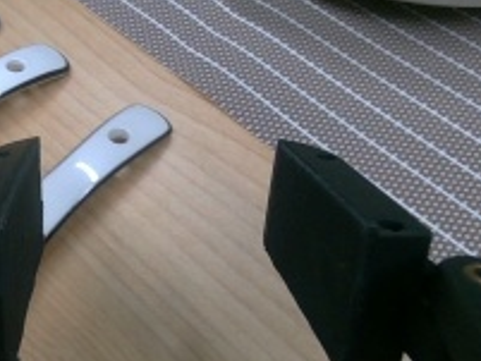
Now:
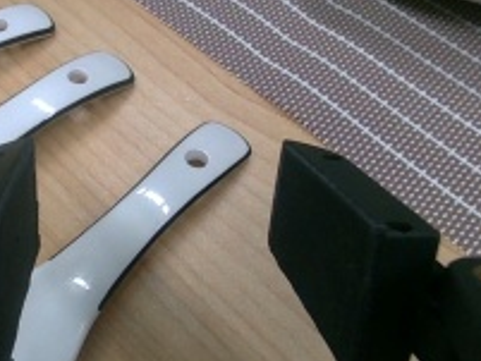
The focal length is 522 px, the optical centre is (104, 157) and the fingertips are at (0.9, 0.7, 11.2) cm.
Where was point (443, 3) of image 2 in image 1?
out of view
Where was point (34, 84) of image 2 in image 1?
out of view
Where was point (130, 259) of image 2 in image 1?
[57, 224]
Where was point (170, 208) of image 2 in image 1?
[94, 180]
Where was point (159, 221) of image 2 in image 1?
[83, 191]
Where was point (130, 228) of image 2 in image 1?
[55, 196]
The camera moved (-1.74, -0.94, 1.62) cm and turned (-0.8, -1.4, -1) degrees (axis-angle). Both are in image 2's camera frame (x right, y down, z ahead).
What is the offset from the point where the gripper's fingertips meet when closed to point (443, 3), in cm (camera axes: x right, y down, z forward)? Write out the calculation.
Same point in image 1: out of view, so can't triangulate
Estimated depth ≈ 18.6 cm
Right of the camera = (x − centre x) × depth / focal length = (443 − 104) × 18.6 / 522 = 12.1 cm
Down from the camera = (y − centre y) × depth / focal length = (3 − 157) × 18.6 / 522 = -5.5 cm
From the fingertips = (right, down, depth) − fingertips = (12.1, -5.5, 18.6) − (0.9, 0.7, 11.2) = (11.2, -6.2, 7.4) cm
Is that point where the fingertips would close? no
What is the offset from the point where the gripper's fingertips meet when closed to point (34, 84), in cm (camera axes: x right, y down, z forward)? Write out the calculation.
Same point in image 1: out of view, so can't triangulate
Estimated depth ≈ 16.0 cm
Right of the camera = (x − centre x) × depth / focal length = (34 − 104) × 16.0 / 522 = -2.1 cm
Down from the camera = (y − centre y) × depth / focal length = (84 − 157) × 16.0 / 522 = -2.2 cm
From the fingertips = (right, down, depth) − fingertips = (-2.1, -2.2, 16.0) − (0.9, 0.7, 11.2) = (-3.0, -2.9, 4.8) cm
Is that point where the fingertips would close? no
